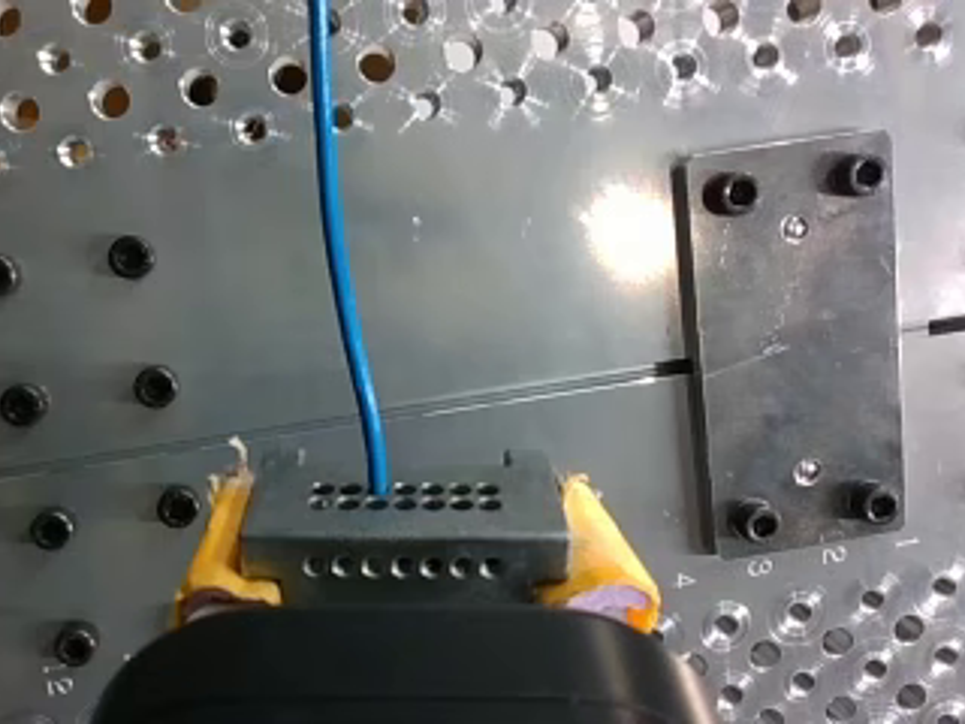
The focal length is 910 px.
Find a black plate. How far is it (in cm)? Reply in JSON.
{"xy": [794, 342], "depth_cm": 22.1}
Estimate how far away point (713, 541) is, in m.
0.232
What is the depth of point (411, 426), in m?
0.222
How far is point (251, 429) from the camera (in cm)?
21.9
